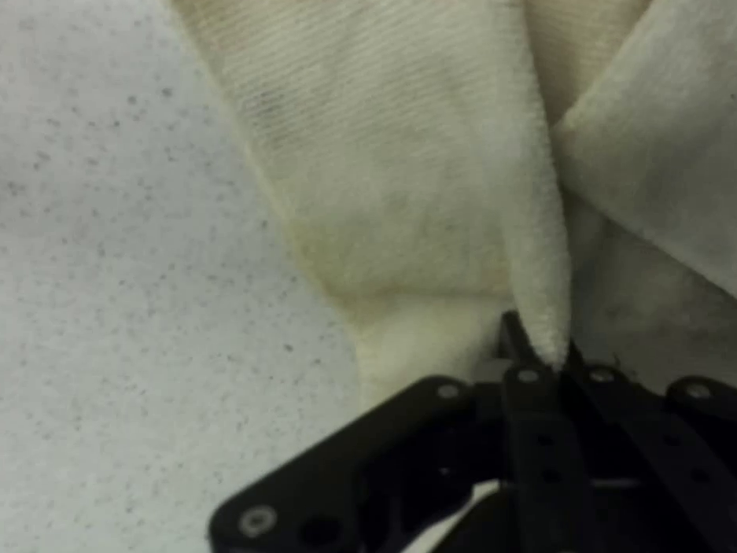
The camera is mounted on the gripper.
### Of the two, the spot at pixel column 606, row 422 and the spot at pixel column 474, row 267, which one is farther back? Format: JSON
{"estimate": "spot at pixel column 474, row 267"}

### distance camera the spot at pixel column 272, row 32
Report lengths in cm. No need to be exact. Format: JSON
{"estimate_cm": 15}

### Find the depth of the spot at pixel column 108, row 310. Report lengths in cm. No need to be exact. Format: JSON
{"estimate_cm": 19}

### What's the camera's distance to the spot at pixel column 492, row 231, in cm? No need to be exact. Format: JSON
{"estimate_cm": 15}

